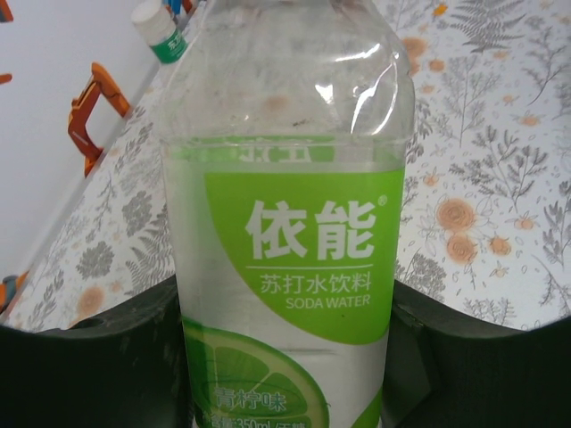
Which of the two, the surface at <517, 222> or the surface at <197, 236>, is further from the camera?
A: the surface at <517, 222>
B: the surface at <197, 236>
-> A
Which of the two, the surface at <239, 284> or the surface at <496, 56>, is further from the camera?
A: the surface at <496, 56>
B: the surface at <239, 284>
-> A
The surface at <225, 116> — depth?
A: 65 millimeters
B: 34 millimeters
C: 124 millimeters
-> A
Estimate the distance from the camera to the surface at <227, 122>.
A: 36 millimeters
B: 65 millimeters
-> B
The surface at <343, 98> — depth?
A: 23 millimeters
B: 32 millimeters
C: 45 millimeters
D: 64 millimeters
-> D
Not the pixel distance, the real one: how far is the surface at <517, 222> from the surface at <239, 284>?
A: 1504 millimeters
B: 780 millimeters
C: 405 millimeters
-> C
